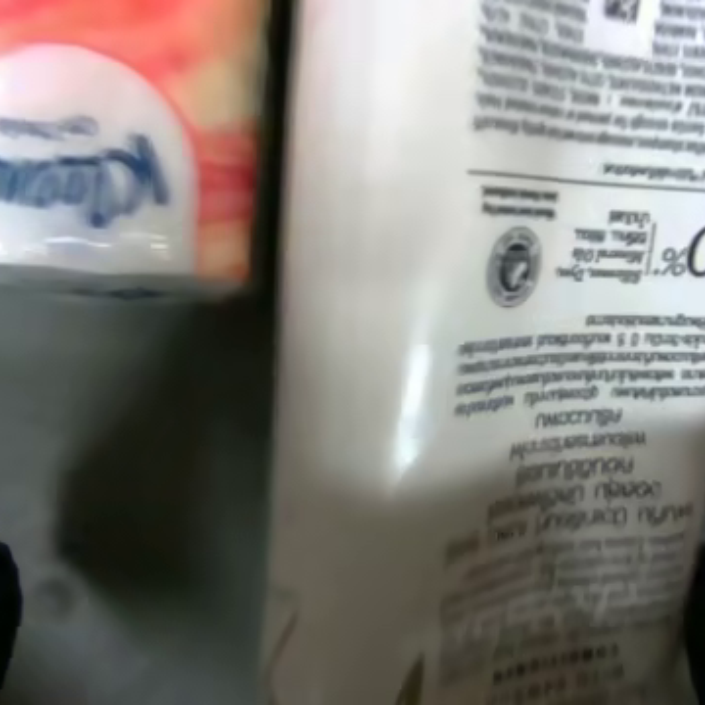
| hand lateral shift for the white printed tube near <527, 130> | 2.1 centimeters to the right |
